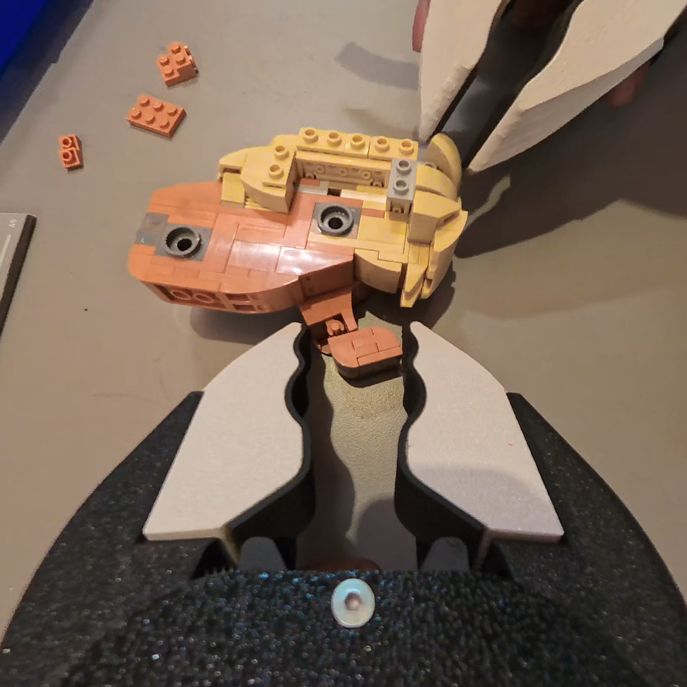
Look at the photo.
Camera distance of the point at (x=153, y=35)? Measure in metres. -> approx. 0.21 metres
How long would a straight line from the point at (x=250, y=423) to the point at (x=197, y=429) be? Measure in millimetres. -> approx. 11 millimetres
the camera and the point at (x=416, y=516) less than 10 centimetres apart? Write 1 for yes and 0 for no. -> 1
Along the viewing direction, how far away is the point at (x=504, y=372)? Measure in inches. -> approx. 6 inches
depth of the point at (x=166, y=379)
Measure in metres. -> approx. 0.15 metres
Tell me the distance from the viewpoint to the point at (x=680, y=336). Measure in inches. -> approx. 5 inches
